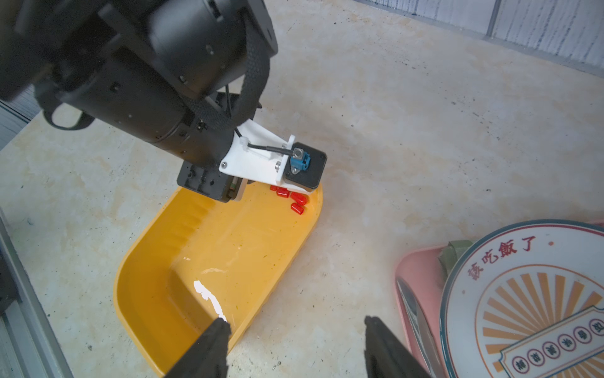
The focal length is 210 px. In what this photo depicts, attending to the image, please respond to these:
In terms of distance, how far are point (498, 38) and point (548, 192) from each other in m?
0.236

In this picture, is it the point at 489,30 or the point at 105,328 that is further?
the point at 489,30

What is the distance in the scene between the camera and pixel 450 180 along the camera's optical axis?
26.4cm

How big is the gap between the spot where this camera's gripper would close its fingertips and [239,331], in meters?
0.132

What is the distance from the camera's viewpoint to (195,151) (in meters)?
0.169

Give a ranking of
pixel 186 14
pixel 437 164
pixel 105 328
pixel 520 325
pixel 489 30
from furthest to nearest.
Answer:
pixel 489 30, pixel 105 328, pixel 437 164, pixel 520 325, pixel 186 14

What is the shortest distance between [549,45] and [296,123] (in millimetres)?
363

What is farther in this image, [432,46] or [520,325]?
[432,46]

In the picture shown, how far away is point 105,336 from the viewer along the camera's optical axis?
29.4cm

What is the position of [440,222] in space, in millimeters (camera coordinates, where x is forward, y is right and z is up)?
(251, 170, -25)

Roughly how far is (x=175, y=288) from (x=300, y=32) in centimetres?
45.1

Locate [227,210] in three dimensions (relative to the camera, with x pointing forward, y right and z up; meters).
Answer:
(0.308, -0.101, -0.015)

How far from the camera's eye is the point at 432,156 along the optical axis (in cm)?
27.7

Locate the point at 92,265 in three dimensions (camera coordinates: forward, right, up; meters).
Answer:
(0.332, -0.324, -0.095)

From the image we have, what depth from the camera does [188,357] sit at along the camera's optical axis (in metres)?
0.069

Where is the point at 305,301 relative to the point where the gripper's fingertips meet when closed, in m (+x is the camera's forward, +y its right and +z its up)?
(0.159, 0.009, -0.062)

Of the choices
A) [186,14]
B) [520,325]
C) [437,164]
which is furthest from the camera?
[437,164]

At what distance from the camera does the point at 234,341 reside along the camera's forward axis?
0.196 meters

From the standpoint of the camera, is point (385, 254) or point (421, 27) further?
point (421, 27)

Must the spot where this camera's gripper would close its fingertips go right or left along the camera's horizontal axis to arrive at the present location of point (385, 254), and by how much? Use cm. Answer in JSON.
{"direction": "right", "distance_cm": 10.4}

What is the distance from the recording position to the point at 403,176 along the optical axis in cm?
27.6

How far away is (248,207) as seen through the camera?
0.303 meters

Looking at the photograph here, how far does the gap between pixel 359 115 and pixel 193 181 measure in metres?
0.245

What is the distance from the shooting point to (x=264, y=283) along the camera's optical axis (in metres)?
0.268

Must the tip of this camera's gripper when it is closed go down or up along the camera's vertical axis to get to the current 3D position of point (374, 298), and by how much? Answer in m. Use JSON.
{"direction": "down", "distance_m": 0.053}

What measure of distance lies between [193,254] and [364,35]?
0.429 meters

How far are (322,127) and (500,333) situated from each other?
0.963 feet
